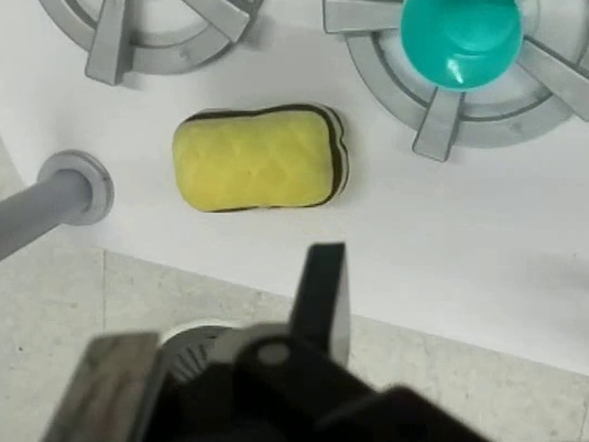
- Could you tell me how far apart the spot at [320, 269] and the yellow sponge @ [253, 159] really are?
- 29.6 cm.
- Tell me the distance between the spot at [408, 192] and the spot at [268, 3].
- 12.7 cm.
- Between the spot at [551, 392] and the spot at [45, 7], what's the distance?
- 92.2 cm.
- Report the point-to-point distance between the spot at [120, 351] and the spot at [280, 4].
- 34.0 cm.
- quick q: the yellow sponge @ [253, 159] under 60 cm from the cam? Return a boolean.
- True
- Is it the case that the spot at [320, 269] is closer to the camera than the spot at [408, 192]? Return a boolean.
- True
